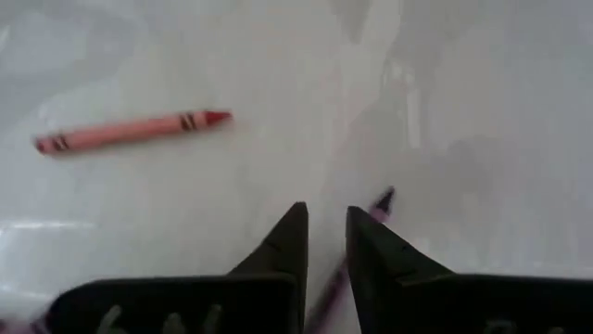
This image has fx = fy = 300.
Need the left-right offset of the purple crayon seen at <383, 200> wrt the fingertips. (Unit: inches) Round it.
right by 1 in
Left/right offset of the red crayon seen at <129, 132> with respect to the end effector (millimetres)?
left by 94 mm
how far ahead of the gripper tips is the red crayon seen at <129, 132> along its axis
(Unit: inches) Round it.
2 in
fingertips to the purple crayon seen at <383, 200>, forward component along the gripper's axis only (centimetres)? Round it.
3 cm
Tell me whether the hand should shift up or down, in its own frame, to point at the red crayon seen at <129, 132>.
up
